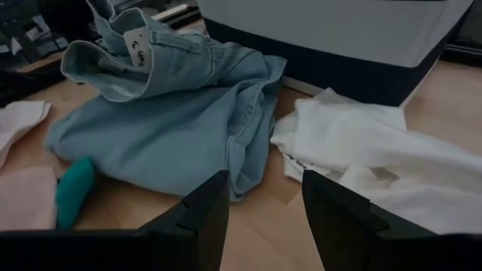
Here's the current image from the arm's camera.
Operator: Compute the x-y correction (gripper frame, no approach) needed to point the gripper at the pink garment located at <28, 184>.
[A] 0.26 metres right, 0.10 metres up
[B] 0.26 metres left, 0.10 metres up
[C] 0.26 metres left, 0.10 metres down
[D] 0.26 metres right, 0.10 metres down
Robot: C
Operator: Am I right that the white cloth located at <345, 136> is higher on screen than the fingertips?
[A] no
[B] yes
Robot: B
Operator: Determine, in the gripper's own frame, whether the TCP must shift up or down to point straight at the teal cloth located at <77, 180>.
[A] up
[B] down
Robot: B
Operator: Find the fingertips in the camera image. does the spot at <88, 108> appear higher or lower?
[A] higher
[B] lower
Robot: A
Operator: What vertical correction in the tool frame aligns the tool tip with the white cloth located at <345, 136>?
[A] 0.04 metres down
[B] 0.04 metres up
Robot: A
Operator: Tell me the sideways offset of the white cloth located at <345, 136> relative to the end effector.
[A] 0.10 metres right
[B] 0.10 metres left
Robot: A
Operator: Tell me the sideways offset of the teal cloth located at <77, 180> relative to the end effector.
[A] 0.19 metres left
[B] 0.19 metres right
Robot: A
